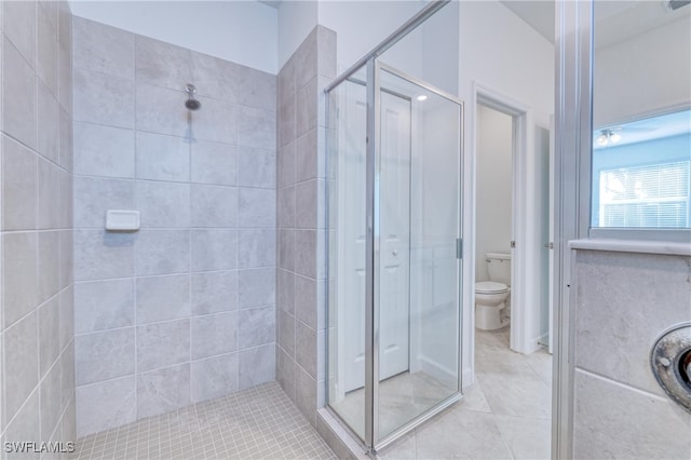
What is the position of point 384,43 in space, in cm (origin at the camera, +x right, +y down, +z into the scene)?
(16, -78, 122)

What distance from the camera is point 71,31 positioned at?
1385 millimetres

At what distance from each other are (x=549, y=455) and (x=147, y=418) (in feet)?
6.54

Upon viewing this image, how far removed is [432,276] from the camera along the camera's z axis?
187cm

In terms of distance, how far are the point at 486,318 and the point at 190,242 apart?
2.64m

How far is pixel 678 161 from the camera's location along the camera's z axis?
532mm

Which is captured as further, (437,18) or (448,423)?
(437,18)

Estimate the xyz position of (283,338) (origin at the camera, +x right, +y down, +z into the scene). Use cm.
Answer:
(-39, 69, 185)

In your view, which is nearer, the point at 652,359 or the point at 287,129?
the point at 652,359

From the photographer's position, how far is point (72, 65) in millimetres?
1386

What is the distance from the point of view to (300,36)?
165 cm

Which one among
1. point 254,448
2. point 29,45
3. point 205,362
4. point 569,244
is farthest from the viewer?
point 205,362

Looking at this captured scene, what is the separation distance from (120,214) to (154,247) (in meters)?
0.23

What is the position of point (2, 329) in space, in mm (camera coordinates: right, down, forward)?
(-846, 247, 719)

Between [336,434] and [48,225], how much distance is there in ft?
4.70

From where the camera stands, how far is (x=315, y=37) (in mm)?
1504

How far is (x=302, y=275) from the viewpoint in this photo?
1.62 meters

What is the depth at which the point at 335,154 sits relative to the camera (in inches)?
61.5

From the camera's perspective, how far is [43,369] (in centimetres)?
97

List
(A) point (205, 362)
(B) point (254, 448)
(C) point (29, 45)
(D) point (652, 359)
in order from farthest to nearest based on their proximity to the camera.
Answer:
(A) point (205, 362) > (B) point (254, 448) > (C) point (29, 45) > (D) point (652, 359)

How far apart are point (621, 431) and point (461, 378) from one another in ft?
4.43

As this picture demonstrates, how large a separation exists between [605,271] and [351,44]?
161 cm

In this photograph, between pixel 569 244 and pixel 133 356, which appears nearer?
pixel 569 244
